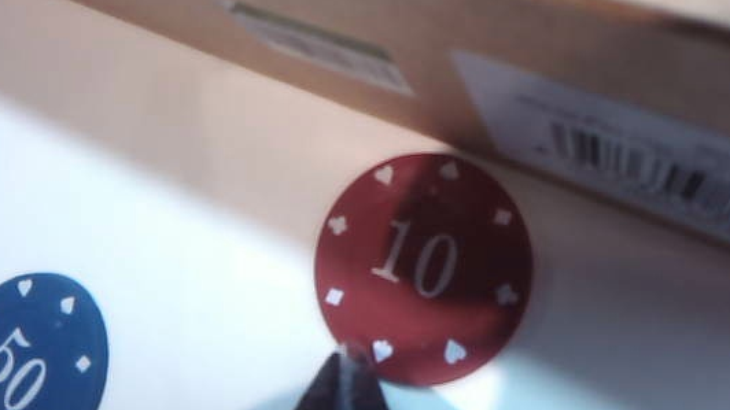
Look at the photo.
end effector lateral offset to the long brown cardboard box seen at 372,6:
0.5 cm right.
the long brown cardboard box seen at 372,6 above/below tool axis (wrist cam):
5.7 cm up.
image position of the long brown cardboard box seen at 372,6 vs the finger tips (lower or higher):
Higher.
